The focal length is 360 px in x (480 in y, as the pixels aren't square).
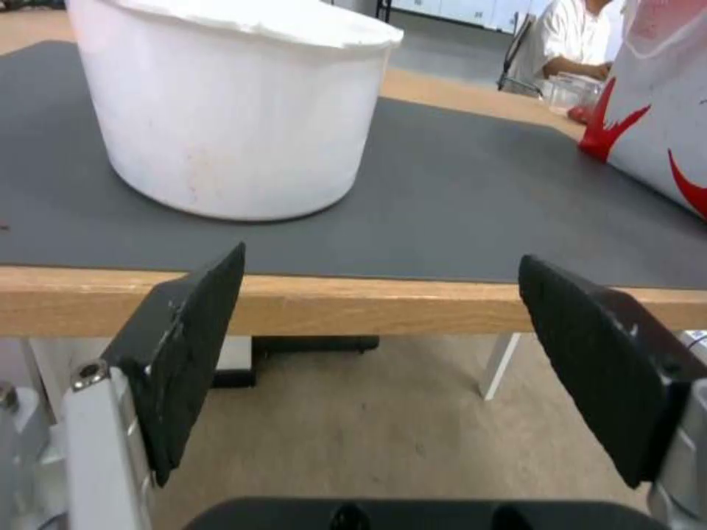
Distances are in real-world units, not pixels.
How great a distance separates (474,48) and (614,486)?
2623 millimetres

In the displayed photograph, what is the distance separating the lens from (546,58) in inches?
76.06

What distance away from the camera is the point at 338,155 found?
0.818 ft

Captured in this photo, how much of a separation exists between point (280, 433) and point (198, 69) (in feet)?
3.176

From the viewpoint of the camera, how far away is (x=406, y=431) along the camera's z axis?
43.95 inches

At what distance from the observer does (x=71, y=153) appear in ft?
0.870

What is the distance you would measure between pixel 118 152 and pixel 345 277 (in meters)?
0.162

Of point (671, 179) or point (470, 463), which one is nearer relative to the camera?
point (671, 179)

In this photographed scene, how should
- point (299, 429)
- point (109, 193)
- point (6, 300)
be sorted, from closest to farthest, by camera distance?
point (6, 300), point (109, 193), point (299, 429)

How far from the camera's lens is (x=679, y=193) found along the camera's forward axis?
0.436 m

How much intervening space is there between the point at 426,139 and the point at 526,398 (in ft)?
3.680

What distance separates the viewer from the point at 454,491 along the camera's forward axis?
1013 mm

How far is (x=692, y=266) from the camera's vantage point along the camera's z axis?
345mm

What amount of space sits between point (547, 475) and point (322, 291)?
3.884 feet

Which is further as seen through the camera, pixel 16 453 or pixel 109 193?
pixel 109 193

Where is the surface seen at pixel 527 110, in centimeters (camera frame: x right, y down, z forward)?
(37.0, -24.7, 74.7)

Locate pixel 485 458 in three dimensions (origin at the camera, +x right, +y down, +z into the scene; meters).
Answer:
(0.415, 0.447, 1.102)

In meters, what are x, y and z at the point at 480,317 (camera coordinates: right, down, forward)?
(0.091, 0.027, 0.253)

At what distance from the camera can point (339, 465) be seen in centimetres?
100.2

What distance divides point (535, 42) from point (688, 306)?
2.138 meters

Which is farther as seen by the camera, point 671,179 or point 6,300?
point 671,179

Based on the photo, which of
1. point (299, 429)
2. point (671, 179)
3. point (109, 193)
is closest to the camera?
point (109, 193)

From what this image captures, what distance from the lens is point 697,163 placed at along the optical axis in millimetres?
411
